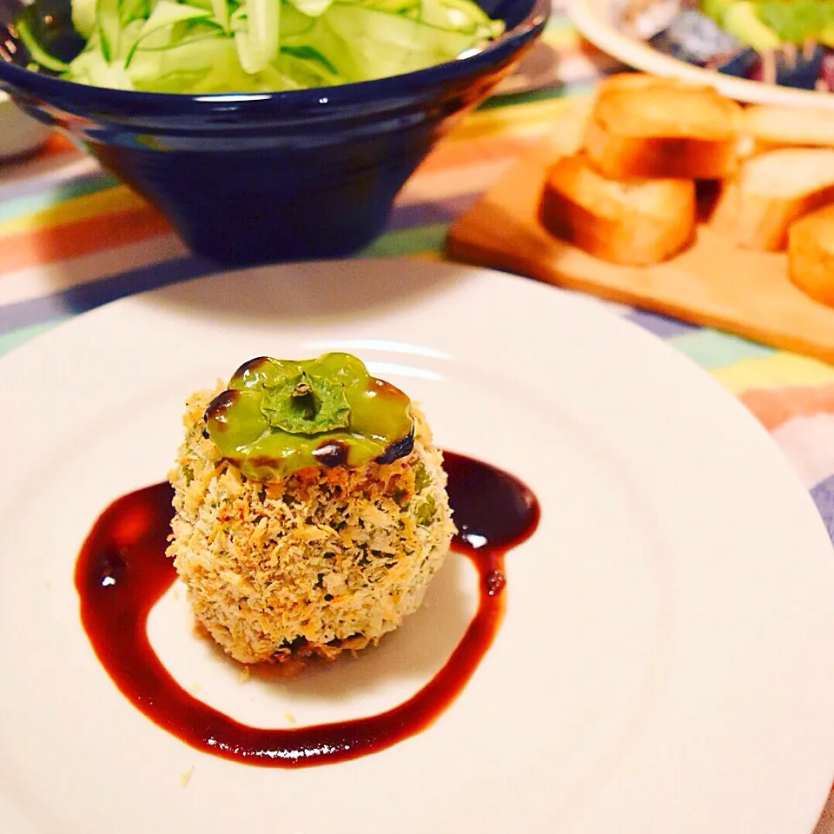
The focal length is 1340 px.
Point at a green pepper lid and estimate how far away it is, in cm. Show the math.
Pixel: (307, 417)
Edge pixels: (205, 419), (412, 415)
Apparent span = √((412 - 205)² + (419 - 415)²) = 207 px
Actual span ≈ 5.1 cm
Depth = focal length × actual span / apparent span = 1340 × 5.1 / 207 = 33.0 cm
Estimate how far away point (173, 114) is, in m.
0.38
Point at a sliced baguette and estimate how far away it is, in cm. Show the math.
Pixel: (661, 129)
Edge pixels: (588, 122), (739, 136)
Apparent span = √((739 - 588)² + (136 - 122)²) = 152 px
Actual span ≈ 5.8 cm
Depth = focal length × actual span / apparent span = 1340 × 5.8 / 152 = 51.1 cm
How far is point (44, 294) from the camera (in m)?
0.48
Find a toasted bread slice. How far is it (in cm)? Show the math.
Pixel: (618, 213)
Edge pixels: (541, 197), (694, 230)
Apparent span = √((694 - 541)² + (230 - 197)²) = 157 px
Actual span ≈ 5.7 cm
Depth = focal length × actual span / apparent span = 1340 × 5.7 / 157 = 48.6 cm
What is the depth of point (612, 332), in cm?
43.3
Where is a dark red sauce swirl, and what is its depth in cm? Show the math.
Pixel: (148, 573)
Edge pixels: (92, 643), (502, 594)
Apparent span = √((502 - 92)² + (643 - 594)²) = 413 px
Actual span ≈ 11.3 cm
Depth = focal length × actual span / apparent span = 1340 × 11.3 / 413 = 36.7 cm
